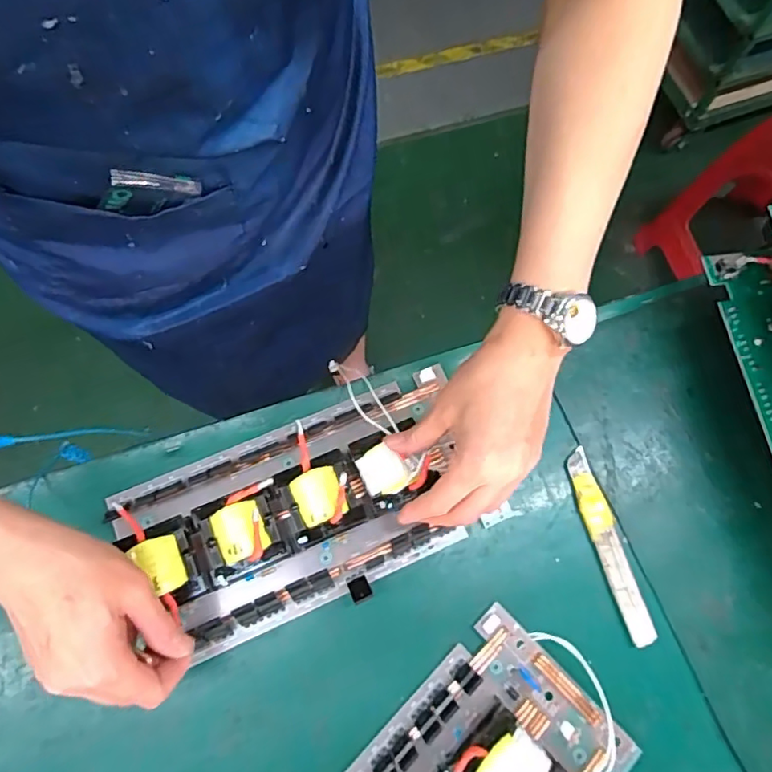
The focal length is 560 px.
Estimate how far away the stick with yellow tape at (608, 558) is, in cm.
44.4
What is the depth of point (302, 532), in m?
0.392
